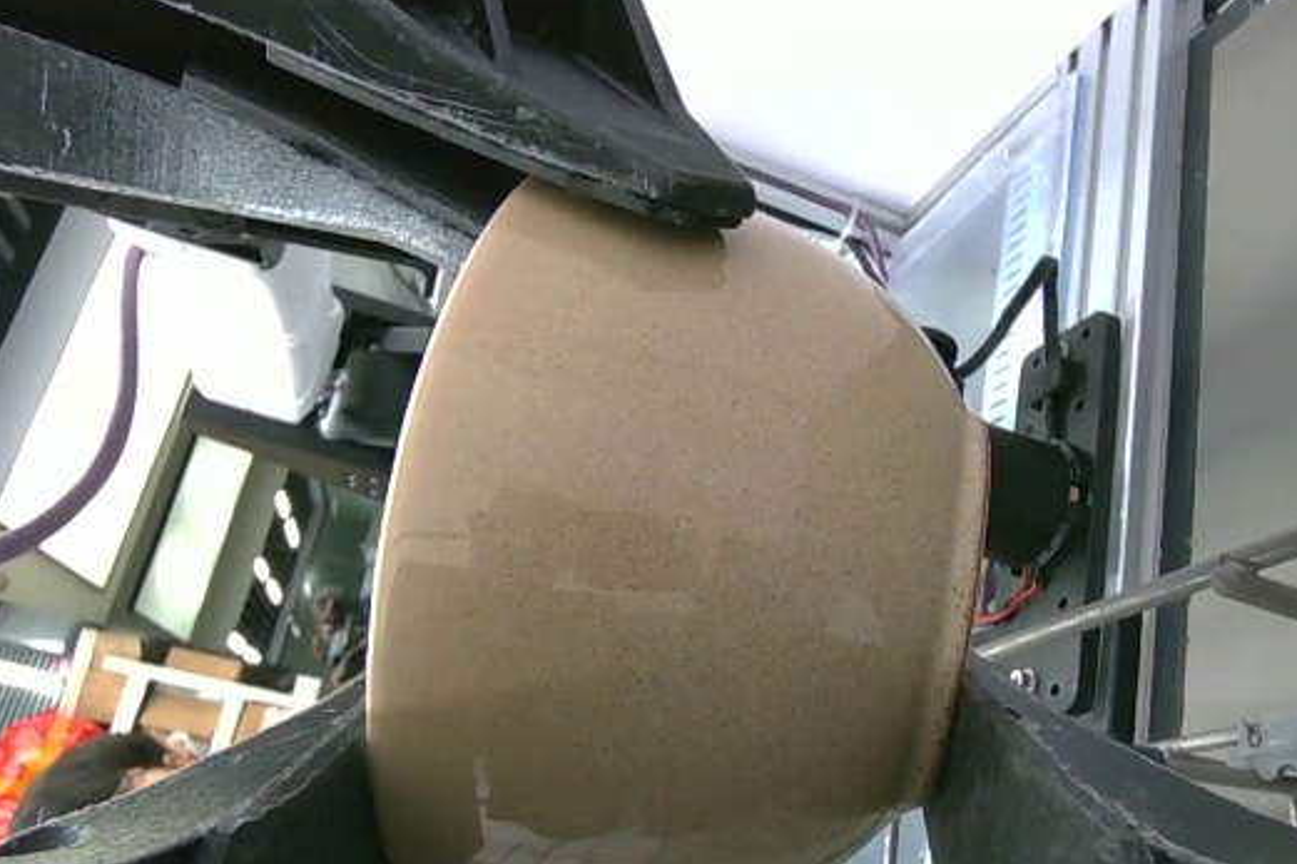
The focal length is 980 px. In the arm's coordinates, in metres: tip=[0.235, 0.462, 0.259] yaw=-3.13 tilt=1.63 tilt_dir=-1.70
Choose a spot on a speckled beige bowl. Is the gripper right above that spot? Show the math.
Speckled beige bowl: pixel (680, 539)
Where the gripper would land: right of the image
Offset right in the image ≈ 0.044 m (as if seen from straight overhead; perspective puts the point's pixel left of the landing spot)
Offset up in the image ≈ -0.027 m
Image right, in the arm's axes = (cos(yaw), sin(yaw)) = (cos(-3.13), sin(-3.13)) = (-1.000, -0.012)
Image up, in the arm's axes = (-sin(yaw), cos(yaw)) = (0.012, -1.000)
Move = offset right × image right + offset up × image up = 0.044 × (-1.000, -0.012) + (-0.027) × (0.012, -1.000) = (-0.044, 0.026) m
New position = tip + move = (0.235, 0.462) + (-0.044, 0.026) = (0.191, 0.488) m
Length of the move = √((-0.044)² + 0.026²) = 0.051 m
Lined up (within 0.02 m)? 0.051 ≥ 0.02, so no
